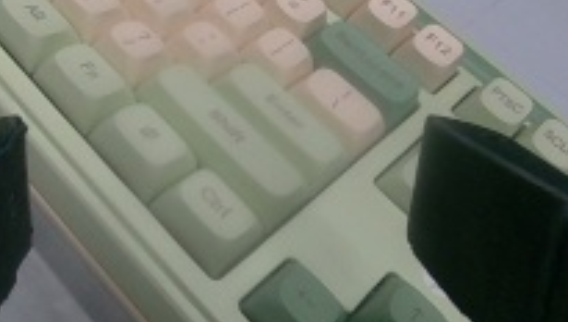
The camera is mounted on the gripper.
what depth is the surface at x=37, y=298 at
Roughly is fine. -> Around 14 centimetres
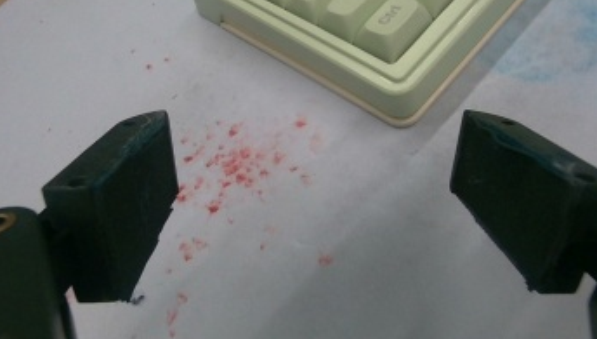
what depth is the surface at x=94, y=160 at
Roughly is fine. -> Around 8 centimetres
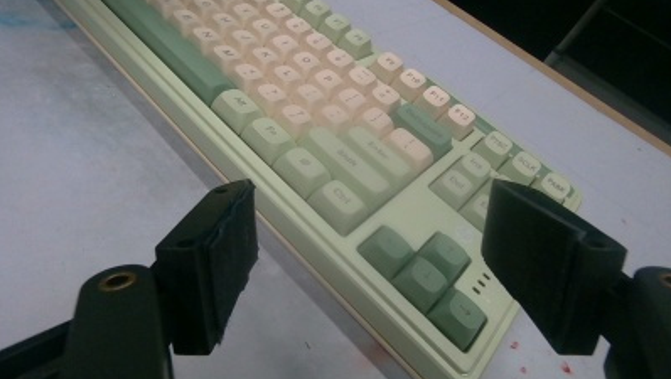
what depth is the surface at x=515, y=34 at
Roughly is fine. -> Around 153 centimetres
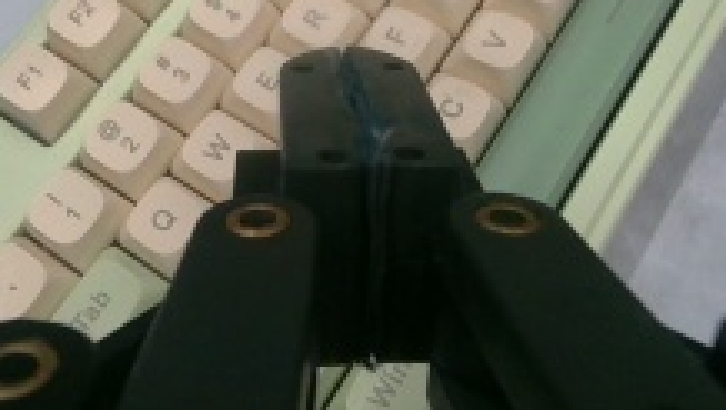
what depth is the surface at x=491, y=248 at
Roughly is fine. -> Around 8 centimetres
